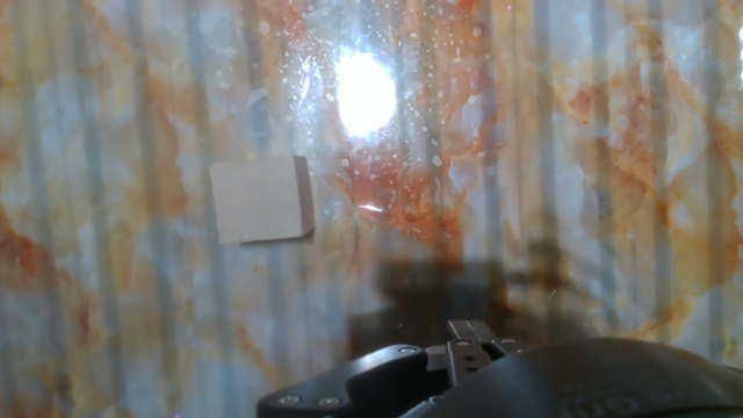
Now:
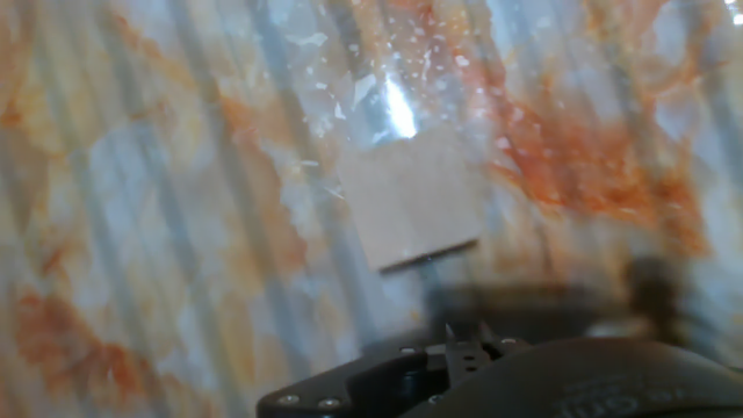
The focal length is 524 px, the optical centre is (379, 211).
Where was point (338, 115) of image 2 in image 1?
[232, 110]
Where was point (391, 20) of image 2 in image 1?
[286, 54]
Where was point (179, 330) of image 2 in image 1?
[78, 237]
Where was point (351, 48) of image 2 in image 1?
[253, 65]
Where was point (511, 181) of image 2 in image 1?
[344, 190]
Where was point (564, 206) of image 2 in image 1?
[376, 216]
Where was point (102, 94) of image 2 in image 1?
[57, 48]
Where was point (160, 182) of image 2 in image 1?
[87, 125]
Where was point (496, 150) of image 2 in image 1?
[339, 166]
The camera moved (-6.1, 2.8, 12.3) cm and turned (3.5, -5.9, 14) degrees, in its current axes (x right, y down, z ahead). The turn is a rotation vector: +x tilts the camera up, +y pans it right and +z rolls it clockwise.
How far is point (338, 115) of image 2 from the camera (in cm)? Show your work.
Same point in image 1: (232, 110)
Lens distortion: small
Corrected for the turn = (232, 110) rotated by (-3.5, 5.9, -14) degrees = (274, 175)
Shift in x = 274 - 338 = -64 px
Pixels from centre = 274 - 379 = -105 px
Depth = (focal length * move right - pixels from centre * move ahead) / shift = (524 * (-6.1) - (-105) * 12.3) / (-64) = (-3196.4 - (-1291.5)) / (-64) = -1904.9 / (-64) = 29.8 cm
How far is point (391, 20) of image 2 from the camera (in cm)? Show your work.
Same point in image 1: (286, 54)
Lens distortion: small
Corrected for the turn = (286, 54) rotated by (-3.5, 5.9, -14) degrees = (311, 110)
Shift in y = 110 - 20 = 90 px
Pixels from centre = 110 - 211 = -101 px
Depth = (focal length * move down - pixels from centre * move ahead) / shift = (524 * 2.8 - (-101) * 12.3) / 90 = (1467.2 - (-1242.3)) / 90 = 2709.5 / 90 = 30.1 cm
